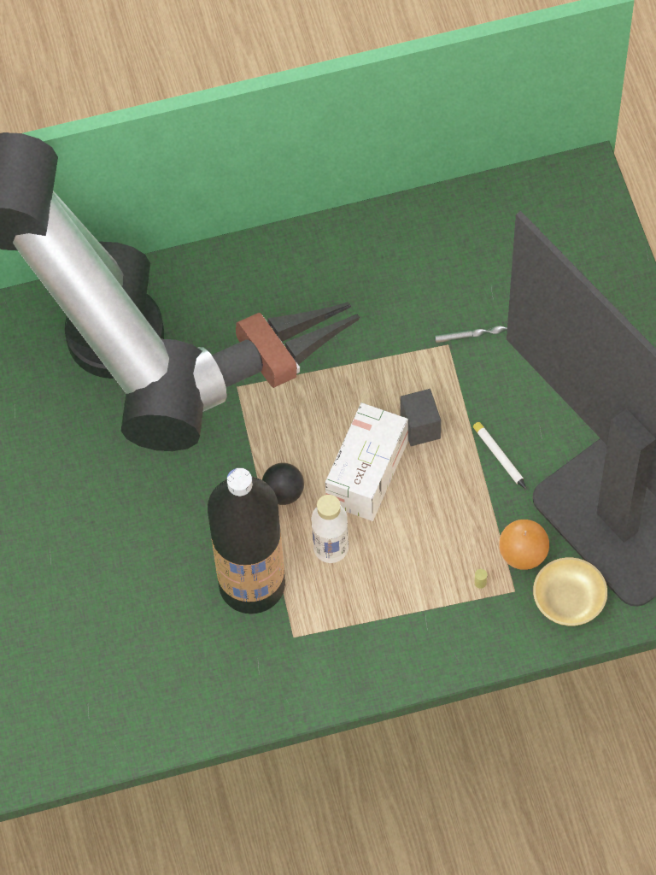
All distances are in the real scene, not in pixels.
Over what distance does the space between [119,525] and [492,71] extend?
2.593 feet

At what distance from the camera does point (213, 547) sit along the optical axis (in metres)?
3.323

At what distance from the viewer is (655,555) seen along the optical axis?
345.8cm

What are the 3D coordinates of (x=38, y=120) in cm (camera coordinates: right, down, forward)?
(-51.9, -56.8, 469.8)

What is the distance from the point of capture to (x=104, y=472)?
354.5 cm

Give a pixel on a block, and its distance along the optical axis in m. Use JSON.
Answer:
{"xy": [421, 417], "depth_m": 3.508}

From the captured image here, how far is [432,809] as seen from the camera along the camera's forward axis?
4091mm

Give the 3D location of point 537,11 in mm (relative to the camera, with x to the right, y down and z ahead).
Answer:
(278, -563, 3473)

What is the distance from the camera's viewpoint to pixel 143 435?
11.179 ft

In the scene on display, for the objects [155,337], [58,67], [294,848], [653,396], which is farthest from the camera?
[58,67]

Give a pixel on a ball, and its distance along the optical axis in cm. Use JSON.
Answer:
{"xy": [284, 482], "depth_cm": 347.0}

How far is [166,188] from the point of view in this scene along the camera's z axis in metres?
3.571

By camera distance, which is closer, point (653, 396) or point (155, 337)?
point (653, 396)

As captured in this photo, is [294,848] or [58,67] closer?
[294,848]

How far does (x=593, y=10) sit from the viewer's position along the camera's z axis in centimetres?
347.3

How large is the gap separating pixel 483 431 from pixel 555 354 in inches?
9.29

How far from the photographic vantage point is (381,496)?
137.67 inches

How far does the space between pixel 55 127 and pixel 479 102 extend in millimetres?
594

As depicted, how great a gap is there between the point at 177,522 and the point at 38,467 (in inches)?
8.21
